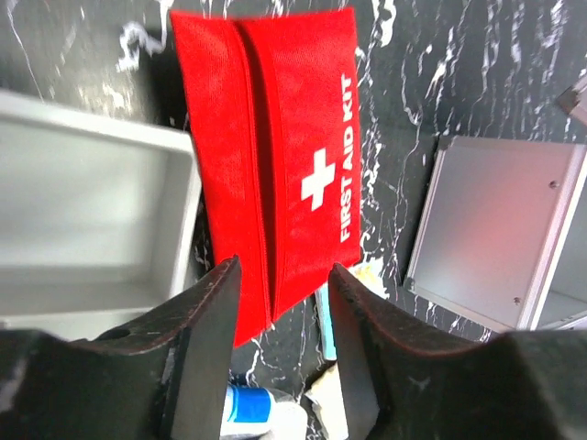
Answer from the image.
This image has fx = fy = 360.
The gap from the gripper tips to the grey divided tray at (101, 192) is around 10 centimeters.
